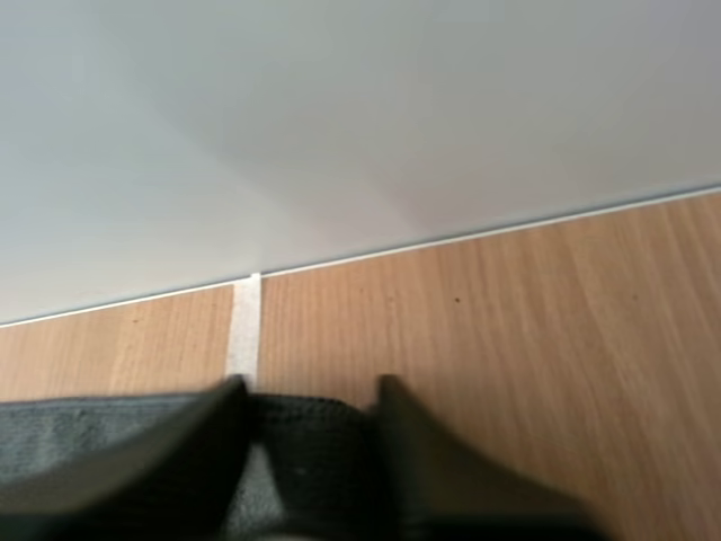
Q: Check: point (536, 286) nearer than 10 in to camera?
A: yes
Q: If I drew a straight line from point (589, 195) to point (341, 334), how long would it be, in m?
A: 0.080 m
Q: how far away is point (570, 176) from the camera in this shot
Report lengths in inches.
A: 4.5 in
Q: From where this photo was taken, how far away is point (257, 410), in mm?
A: 120 mm
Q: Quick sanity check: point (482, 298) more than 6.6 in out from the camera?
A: no
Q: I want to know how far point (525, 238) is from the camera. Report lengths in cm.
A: 12.2 cm
